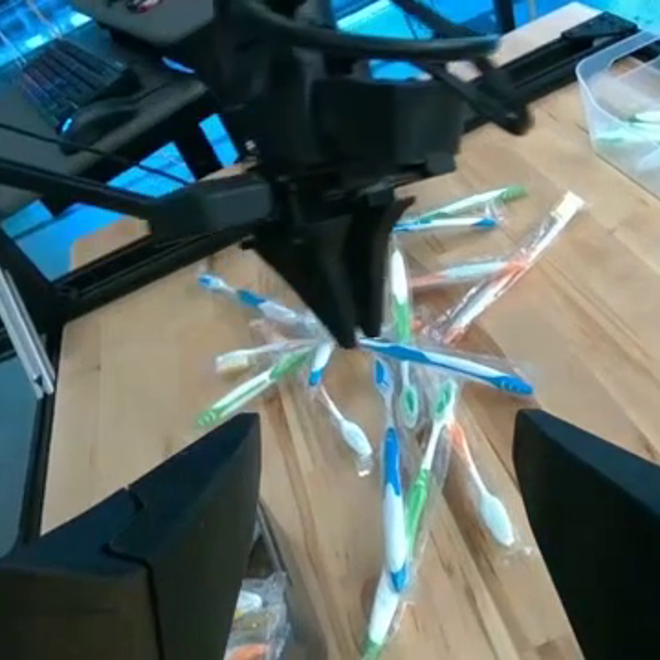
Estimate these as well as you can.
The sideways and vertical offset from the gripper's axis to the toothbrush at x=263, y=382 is 7.7 centimetres left and 16.1 centimetres down.
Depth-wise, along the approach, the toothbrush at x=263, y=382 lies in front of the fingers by 35.5 centimetres.
